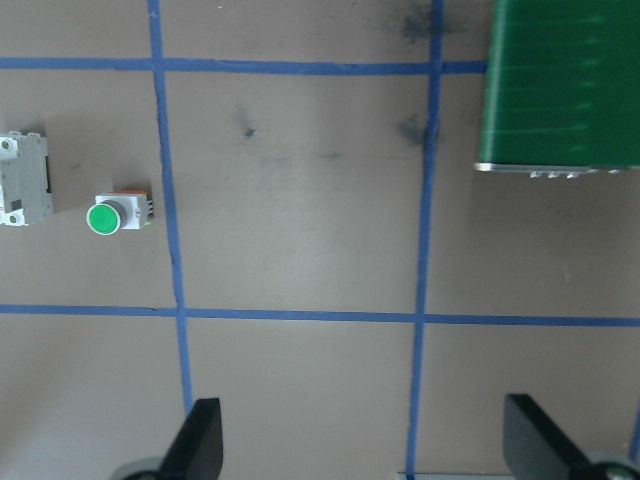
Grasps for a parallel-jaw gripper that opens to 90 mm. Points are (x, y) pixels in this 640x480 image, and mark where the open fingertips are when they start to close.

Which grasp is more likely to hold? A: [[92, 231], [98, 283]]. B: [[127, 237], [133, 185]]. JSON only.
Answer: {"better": "B", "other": "misses"}

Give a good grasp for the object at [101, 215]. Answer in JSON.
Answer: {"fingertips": [[116, 183], [121, 238]]}

